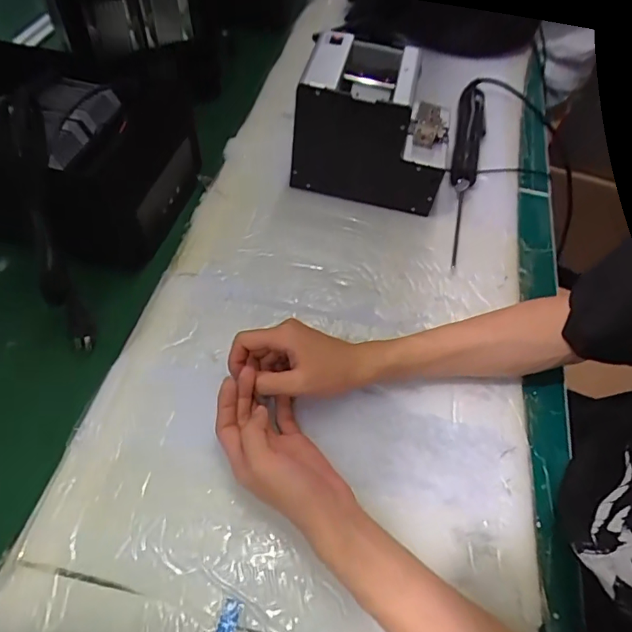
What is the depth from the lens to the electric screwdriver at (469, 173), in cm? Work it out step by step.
Opposite edges: (476, 79), (454, 268)
Actual size across the view ≈ 25.9 cm
Size in the image = √((476 - 454)² + (268 - 79)²) = 190 px
Focal length ≈ 490 px
Depth = focal length × actual size / size in the image = 490 × 25.9 / 190 = 66.8 cm
